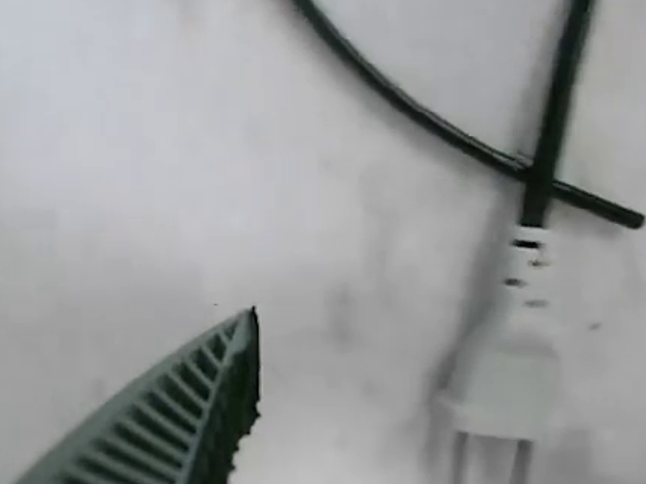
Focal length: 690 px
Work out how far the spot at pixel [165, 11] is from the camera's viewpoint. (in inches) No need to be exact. 5 in, roughly.
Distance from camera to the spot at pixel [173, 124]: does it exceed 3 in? Yep
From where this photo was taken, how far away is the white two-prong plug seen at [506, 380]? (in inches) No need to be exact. Depth: 6 in.
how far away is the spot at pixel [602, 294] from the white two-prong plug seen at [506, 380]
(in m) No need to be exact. I'd say 0.03 m.
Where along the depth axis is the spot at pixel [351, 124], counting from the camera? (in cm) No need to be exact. Around 14 cm.
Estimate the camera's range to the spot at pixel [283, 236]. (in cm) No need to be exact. The spot at pixel [283, 236] sits about 14 cm away.
